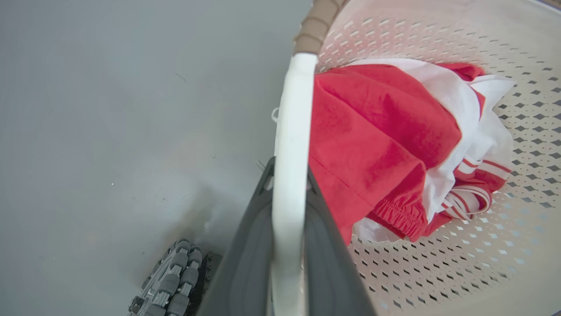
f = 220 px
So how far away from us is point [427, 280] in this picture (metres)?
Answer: 0.188 m
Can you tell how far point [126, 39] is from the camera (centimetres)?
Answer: 21.6 cm
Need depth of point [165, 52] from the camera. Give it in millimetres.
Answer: 215 mm
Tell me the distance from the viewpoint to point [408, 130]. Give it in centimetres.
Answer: 14.7 cm
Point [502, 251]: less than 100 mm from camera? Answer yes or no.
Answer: no
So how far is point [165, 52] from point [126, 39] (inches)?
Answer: 1.8 in
